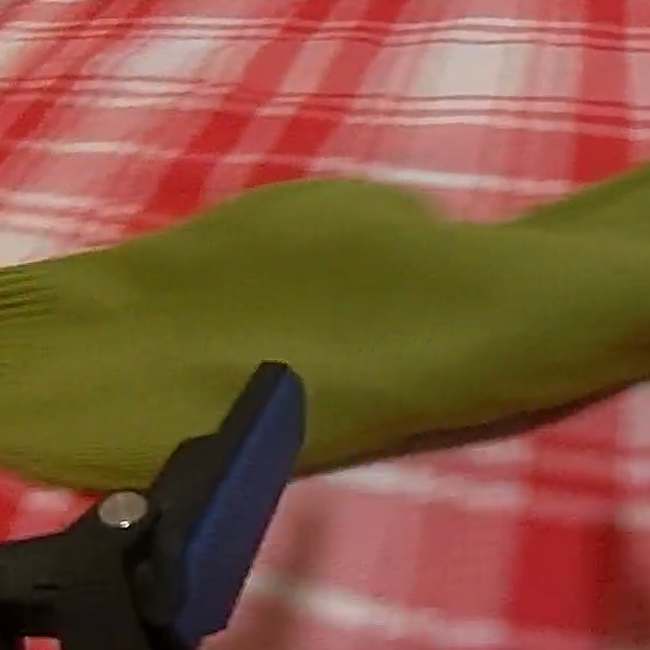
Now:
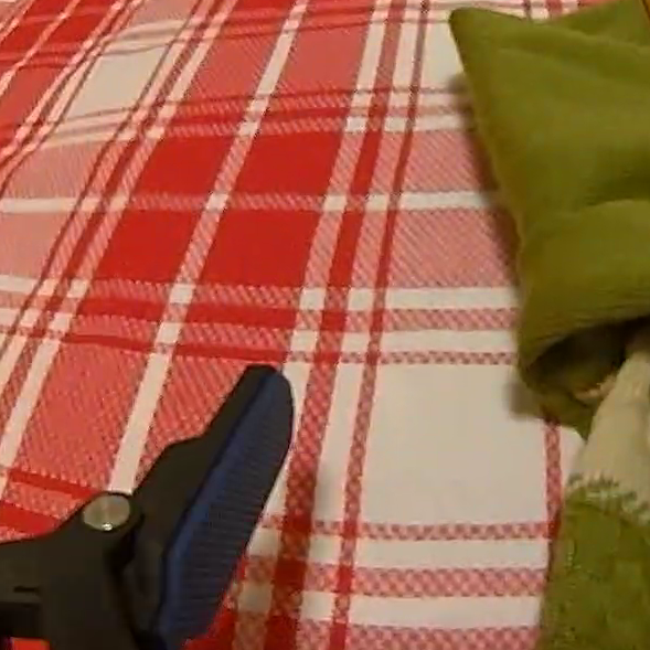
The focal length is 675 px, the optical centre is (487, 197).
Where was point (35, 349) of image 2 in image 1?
hidden
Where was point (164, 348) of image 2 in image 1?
hidden
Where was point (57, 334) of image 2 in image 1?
hidden
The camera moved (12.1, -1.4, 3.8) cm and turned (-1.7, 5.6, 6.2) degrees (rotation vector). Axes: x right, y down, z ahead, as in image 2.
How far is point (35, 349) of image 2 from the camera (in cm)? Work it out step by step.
In image 1: hidden, so can't triangulate
Depth ≈ 16.9 cm
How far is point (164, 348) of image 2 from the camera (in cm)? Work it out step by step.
In image 1: hidden, so can't triangulate
Depth ≈ 17.1 cm
